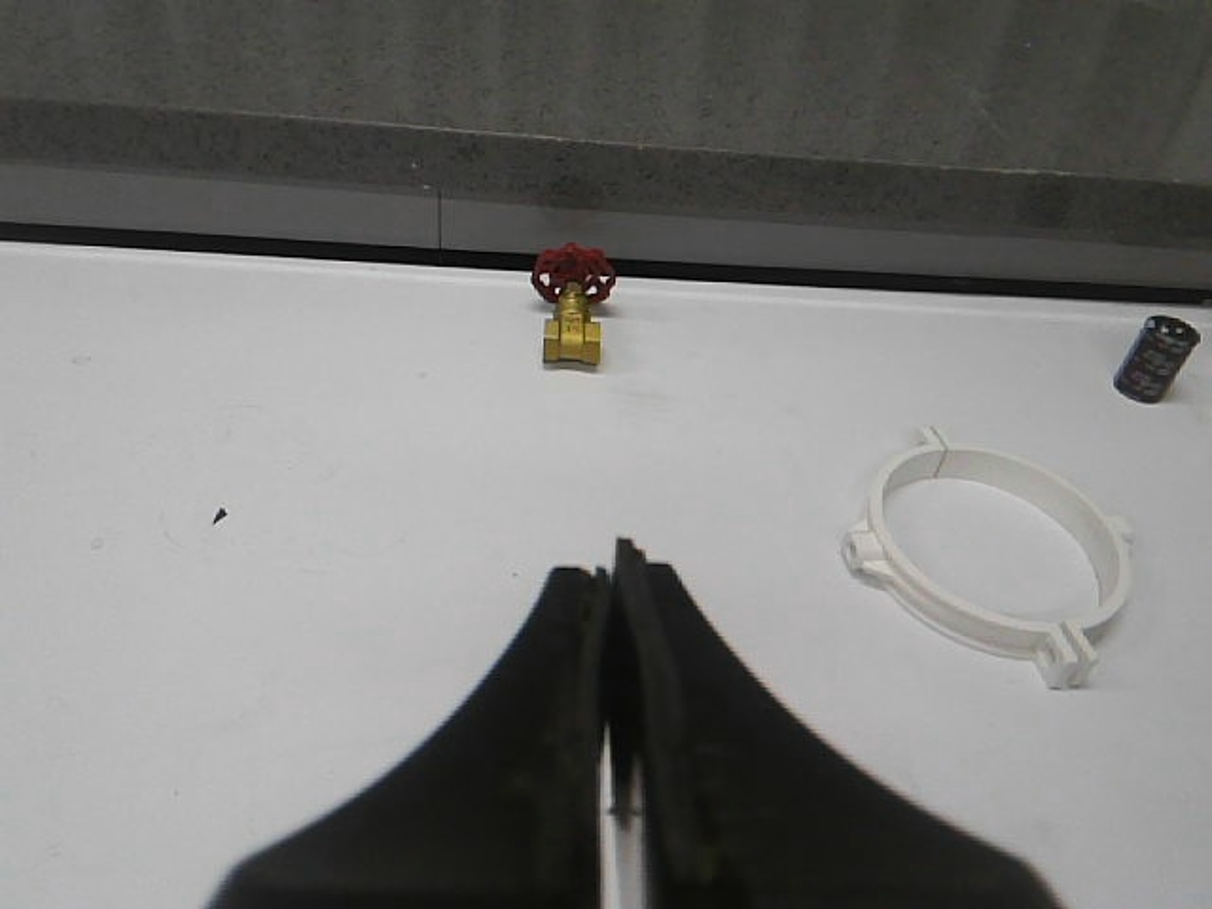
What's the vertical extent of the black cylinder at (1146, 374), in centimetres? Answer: 5.4 cm.
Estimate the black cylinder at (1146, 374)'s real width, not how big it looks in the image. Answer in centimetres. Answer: 2.9 cm.
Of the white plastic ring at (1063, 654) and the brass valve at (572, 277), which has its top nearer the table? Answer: The white plastic ring.
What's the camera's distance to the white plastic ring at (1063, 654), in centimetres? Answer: 40.0 cm.
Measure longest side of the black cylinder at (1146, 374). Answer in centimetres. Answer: 5.3 cm.
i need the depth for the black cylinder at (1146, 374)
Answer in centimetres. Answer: 55.8 cm.
